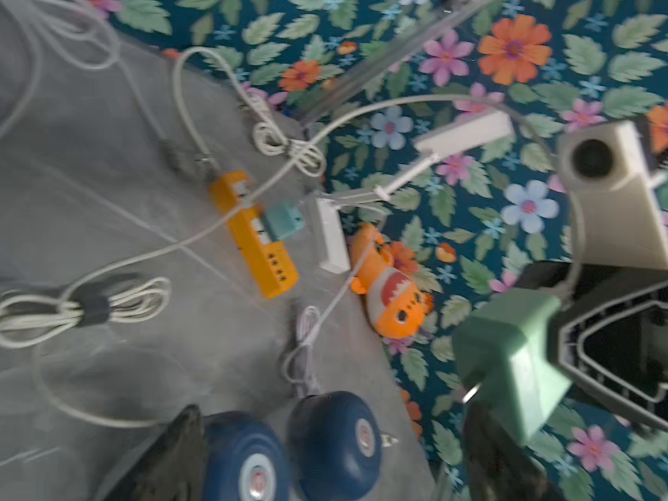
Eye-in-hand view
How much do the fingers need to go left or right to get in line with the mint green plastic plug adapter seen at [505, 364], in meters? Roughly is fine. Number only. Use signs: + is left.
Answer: -0.06
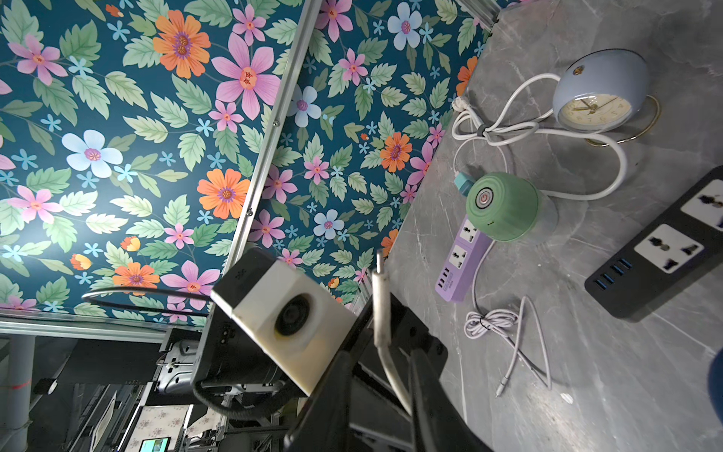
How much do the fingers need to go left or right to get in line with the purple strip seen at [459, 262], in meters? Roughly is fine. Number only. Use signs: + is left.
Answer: -0.16
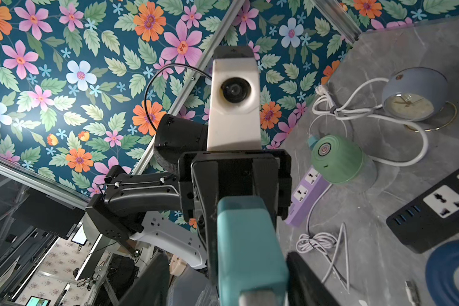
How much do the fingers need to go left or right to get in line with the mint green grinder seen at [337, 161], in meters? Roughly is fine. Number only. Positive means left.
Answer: -0.21
